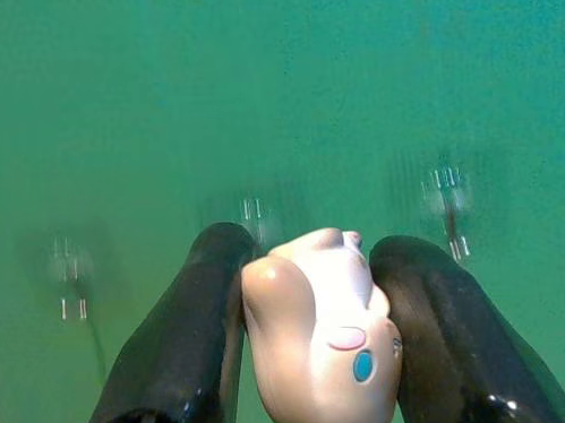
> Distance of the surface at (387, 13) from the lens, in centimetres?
~18.7 cm
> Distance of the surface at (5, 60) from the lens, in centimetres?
~20.2 cm
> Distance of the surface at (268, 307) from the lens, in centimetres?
~7.4 cm
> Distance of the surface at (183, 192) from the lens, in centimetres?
~22.1 cm
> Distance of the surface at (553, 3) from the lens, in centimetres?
~18.3 cm
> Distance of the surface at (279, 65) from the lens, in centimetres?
~19.7 cm
